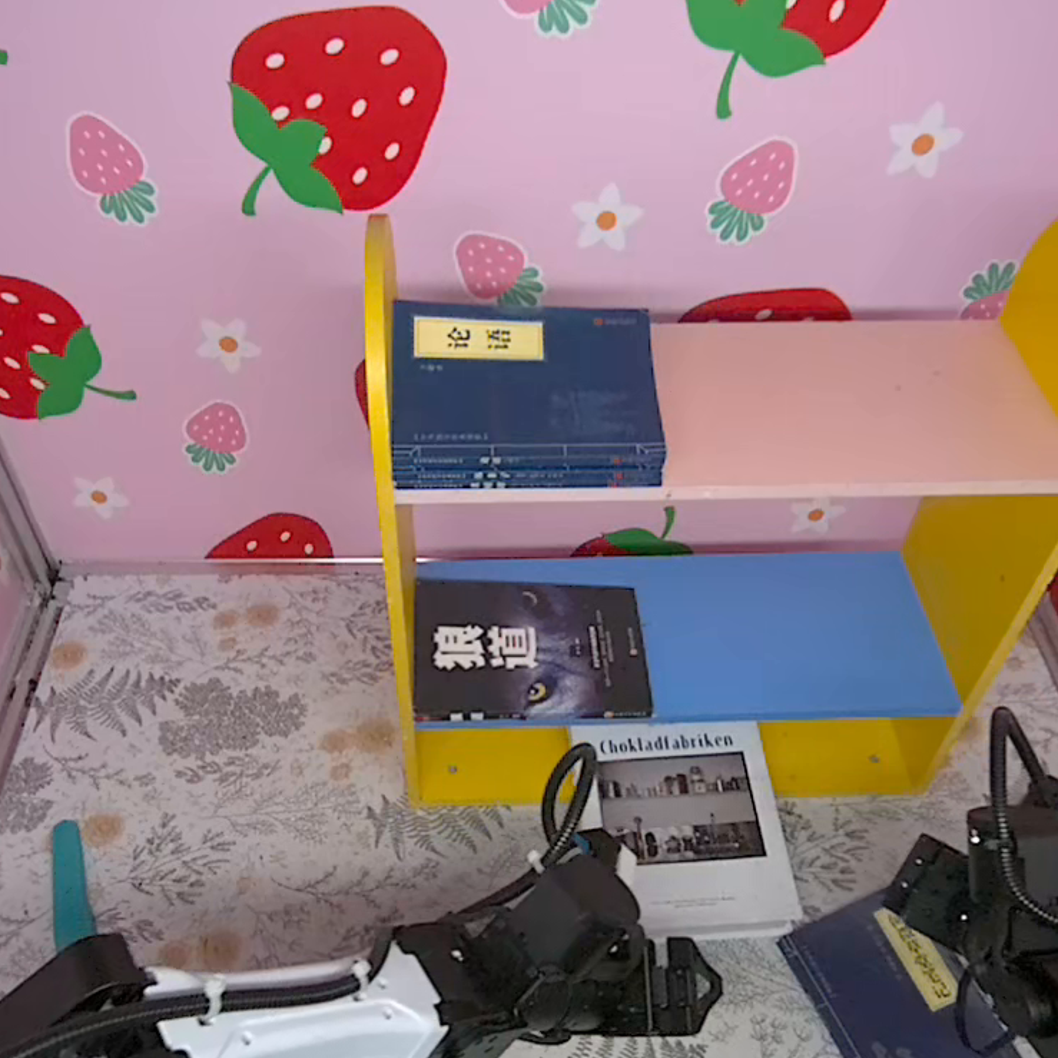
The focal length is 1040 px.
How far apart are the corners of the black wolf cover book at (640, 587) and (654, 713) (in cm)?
13.8
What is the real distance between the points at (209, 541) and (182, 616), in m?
0.109
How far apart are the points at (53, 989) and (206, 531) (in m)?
0.835
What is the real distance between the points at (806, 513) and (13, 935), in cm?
95.6
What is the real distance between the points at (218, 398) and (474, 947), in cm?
69.6
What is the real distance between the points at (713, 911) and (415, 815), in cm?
30.0
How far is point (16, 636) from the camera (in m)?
1.242
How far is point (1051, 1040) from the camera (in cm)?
60.4
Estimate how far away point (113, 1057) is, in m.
0.483
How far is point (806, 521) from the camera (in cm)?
124.1
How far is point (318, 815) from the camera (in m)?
1.032
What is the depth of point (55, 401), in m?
1.105
